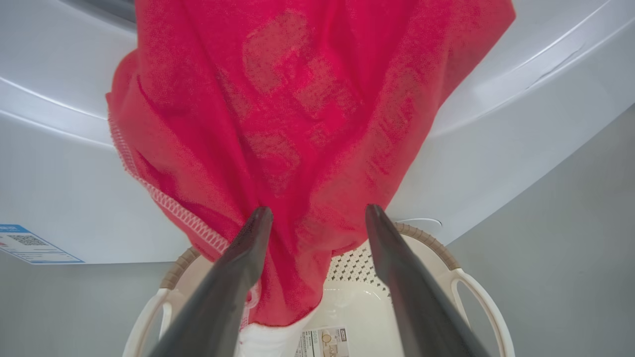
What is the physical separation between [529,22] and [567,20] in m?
0.022

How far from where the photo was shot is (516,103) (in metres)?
0.191

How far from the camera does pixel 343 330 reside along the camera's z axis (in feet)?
1.095

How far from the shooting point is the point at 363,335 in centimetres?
32.7

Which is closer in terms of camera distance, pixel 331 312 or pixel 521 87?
pixel 521 87

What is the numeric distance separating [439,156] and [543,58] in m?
0.110

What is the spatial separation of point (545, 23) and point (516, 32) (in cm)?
1.7

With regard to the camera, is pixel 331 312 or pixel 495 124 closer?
pixel 495 124

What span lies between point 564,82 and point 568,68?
1.3 cm

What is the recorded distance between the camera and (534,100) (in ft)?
0.616

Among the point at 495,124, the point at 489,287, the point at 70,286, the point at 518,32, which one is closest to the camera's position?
the point at 518,32

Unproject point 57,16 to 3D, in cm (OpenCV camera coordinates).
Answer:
(-17.3, -11.6, 14.5)

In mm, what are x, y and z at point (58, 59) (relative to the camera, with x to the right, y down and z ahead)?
(-188, -95, 162)

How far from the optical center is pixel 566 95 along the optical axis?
0.183 metres

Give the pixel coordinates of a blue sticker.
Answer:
(29, 243)

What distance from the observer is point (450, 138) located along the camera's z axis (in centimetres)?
22.5

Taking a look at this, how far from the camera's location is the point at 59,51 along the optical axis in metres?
0.158

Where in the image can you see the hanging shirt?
(297,124)

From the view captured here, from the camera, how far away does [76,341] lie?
0.898 feet
